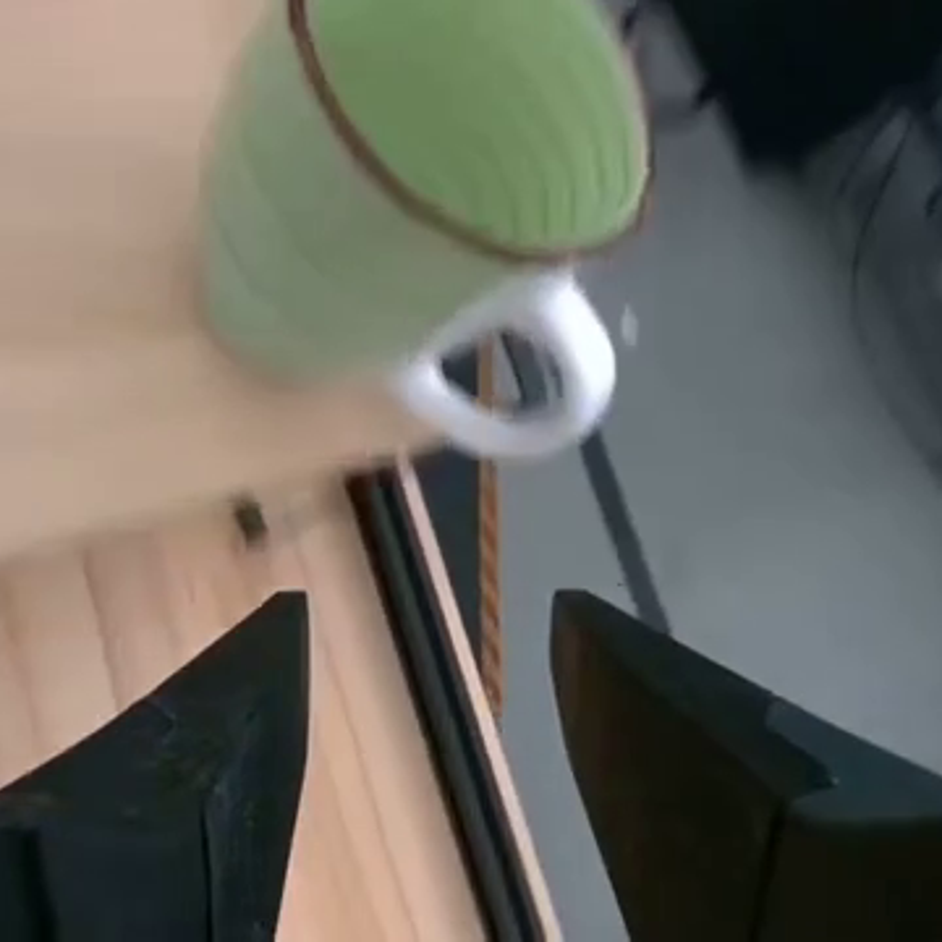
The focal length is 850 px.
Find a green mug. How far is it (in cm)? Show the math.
Position in the image: (414, 108)
Opposite edges: (208, 228), (631, 228)
Size in the image = 631 - 208 = 423 px
Actual size ≈ 9.8 cm
Depth = focal length · actual size / size in the image = 850 · 9.8 / 423 = 19.7 cm
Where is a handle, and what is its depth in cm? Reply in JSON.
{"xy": [550, 312], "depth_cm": 17.2}
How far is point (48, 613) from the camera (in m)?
0.34
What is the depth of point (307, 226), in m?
0.17
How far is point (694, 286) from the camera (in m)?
2.03
